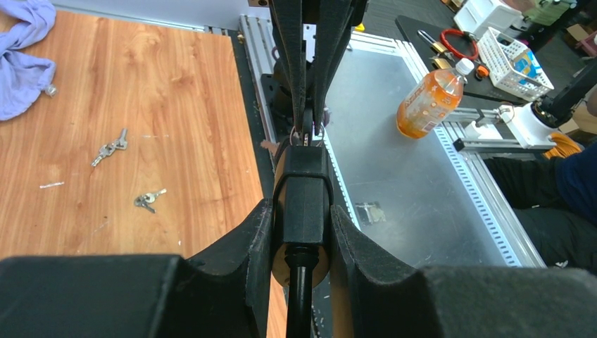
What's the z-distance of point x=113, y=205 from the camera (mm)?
~425 millimeters

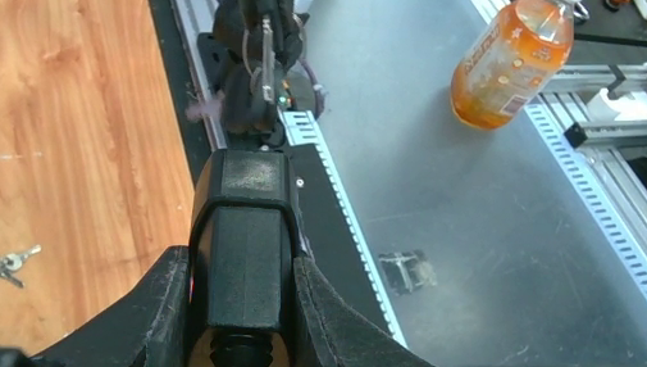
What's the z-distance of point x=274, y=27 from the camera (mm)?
~172 millimeters

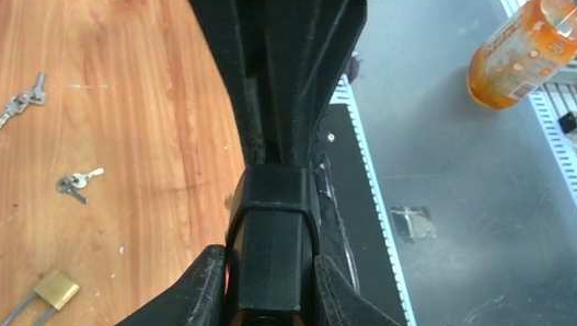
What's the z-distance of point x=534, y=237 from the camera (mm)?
~642 millimeters

